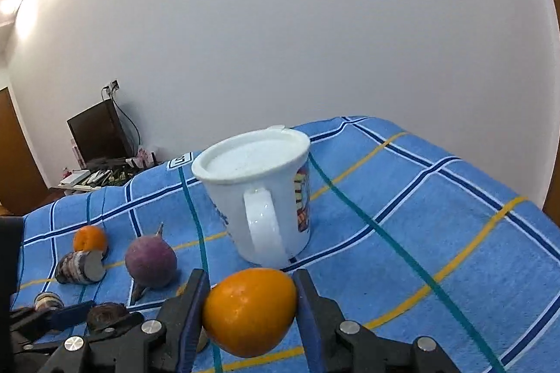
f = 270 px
Operator: To crop this photo so the dark screen is cut out but the white mug stays in, which side should be trimmed: right or left?
Robot: Left
Operator: If you slide a card upward over the picture from the bottom, which of the dark screen or the white mug disappears sooner?
Robot: The white mug
Operator: Which of the two gets the larger horizontal pixel coordinate, the white mug or the dark screen?
Robot: The white mug
